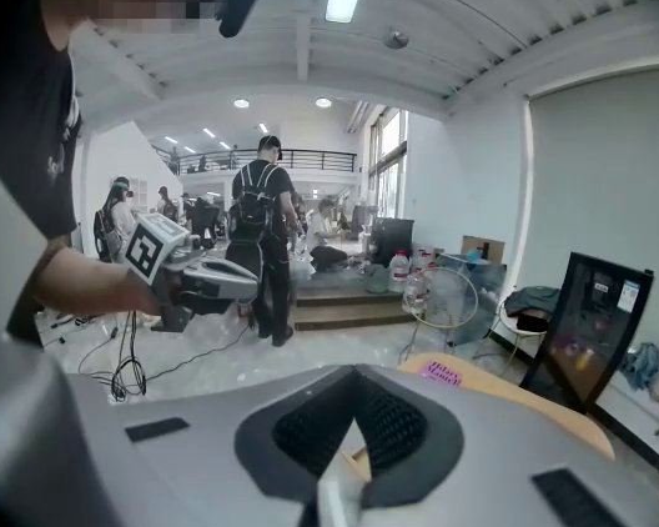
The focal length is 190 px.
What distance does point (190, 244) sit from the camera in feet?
0.833

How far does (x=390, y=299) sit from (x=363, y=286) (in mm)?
395

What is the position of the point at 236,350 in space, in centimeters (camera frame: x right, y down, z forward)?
(-82.0, 73.7, 147.8)

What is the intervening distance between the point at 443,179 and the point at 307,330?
8.792 ft

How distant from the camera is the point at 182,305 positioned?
23.3cm

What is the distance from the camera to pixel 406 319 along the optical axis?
1918 millimetres

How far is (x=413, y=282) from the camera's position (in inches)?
74.33

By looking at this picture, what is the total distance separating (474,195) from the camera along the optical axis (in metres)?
1.714

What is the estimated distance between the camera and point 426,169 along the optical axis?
268.4cm

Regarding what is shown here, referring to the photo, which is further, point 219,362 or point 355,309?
point 355,309

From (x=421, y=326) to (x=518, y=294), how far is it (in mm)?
1030

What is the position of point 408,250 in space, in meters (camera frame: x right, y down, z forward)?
(1.226, -0.212, 2.741)

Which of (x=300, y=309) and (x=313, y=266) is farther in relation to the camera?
(x=313, y=266)

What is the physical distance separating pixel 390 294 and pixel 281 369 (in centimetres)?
152.4

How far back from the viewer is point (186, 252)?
0.775 ft

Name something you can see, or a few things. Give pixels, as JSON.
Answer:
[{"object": "tabletop", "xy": [559, 415]}]

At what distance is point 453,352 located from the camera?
1357mm
